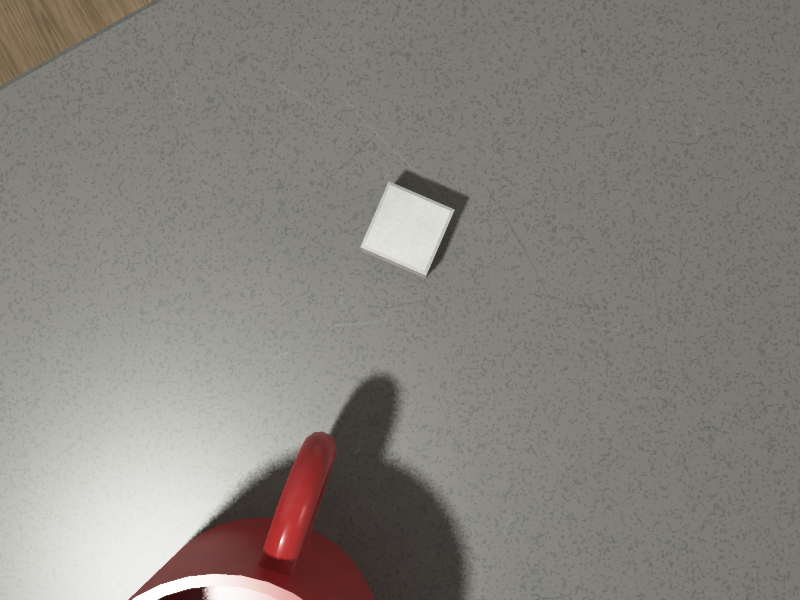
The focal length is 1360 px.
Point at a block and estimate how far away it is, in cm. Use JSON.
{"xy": [406, 229], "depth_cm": 44.0}
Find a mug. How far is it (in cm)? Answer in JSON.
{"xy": [275, 567], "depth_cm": 36.5}
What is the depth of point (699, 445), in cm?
46.1
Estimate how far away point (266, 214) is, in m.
0.463
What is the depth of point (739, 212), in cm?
46.3
